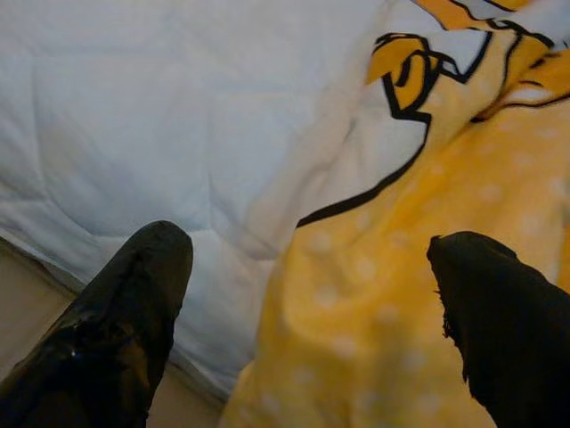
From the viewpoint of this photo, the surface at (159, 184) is 22 cm away.
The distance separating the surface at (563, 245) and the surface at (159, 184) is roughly 22 cm.
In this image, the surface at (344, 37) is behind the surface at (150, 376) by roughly 20 cm.
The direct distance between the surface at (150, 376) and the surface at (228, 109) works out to 19 cm.
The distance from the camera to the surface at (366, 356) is 16 cm.
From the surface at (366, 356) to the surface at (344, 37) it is 23 cm.
